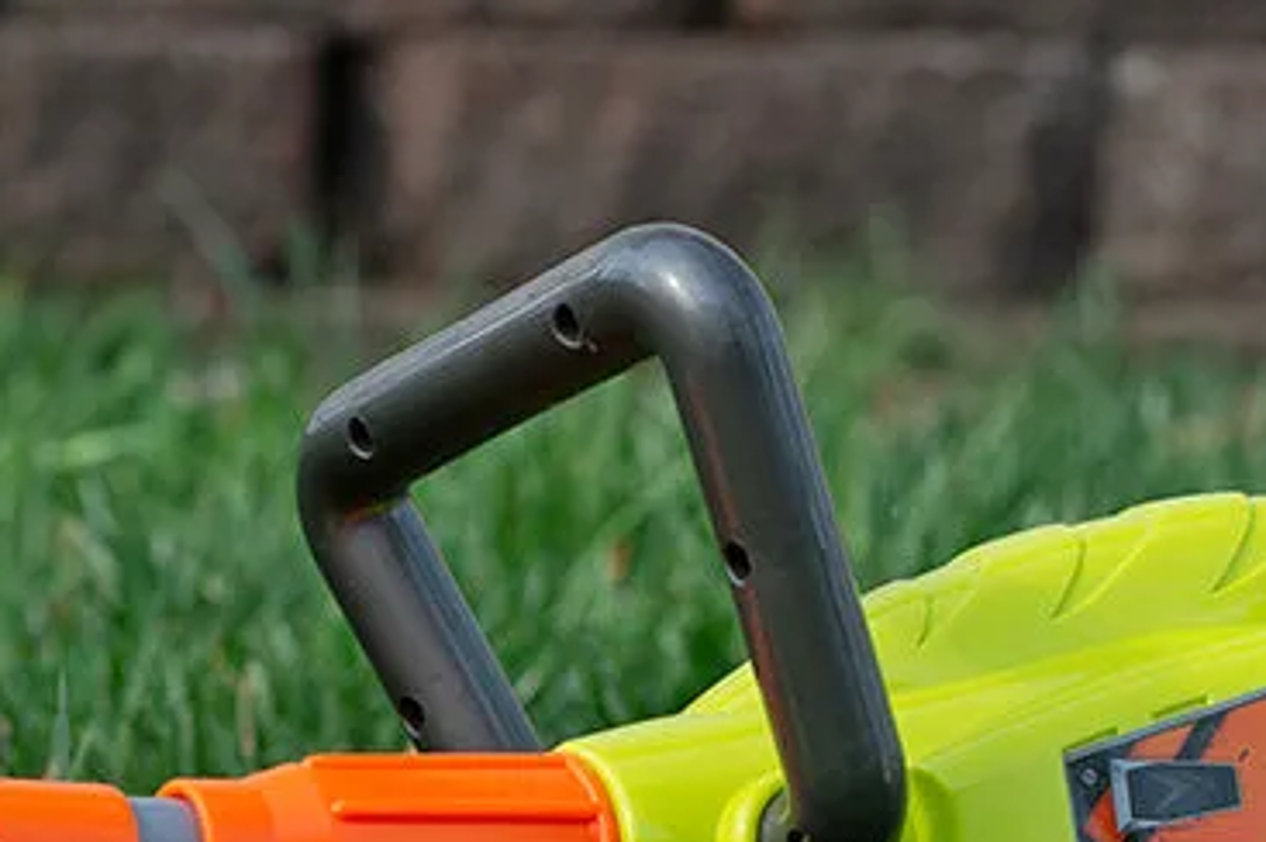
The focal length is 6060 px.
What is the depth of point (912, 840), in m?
1.106
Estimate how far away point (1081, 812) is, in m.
1.123
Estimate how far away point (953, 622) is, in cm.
114.2
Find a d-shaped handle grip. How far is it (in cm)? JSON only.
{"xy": [743, 505], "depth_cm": 104.1}
